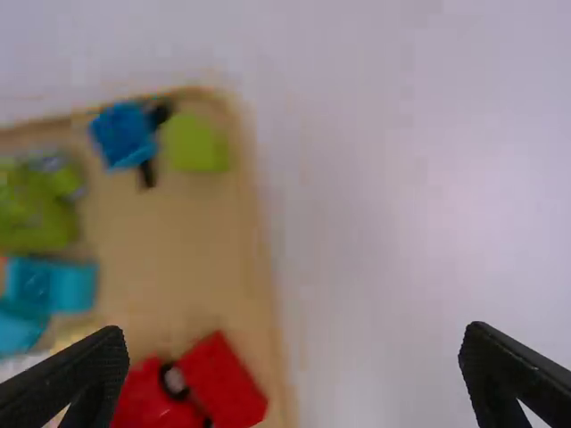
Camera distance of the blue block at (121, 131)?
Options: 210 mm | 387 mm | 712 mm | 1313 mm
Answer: 210 mm
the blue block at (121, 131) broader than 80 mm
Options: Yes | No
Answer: No
